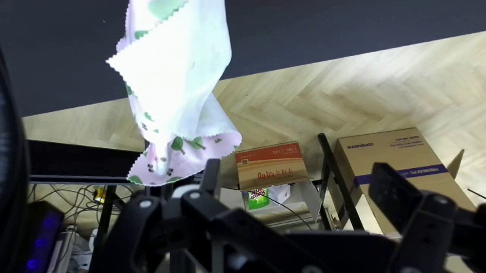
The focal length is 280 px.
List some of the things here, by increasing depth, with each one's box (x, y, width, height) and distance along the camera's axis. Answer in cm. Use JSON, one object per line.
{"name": "green package", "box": [248, 188, 22, 22], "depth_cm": 172.0}
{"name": "orange cardboard box", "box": [235, 141, 74, 50], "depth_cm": 179.3}
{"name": "brown cardboard box", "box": [335, 128, 140, 107], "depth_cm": 182.7}
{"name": "white open box", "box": [242, 181, 80, 40], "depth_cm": 196.5}

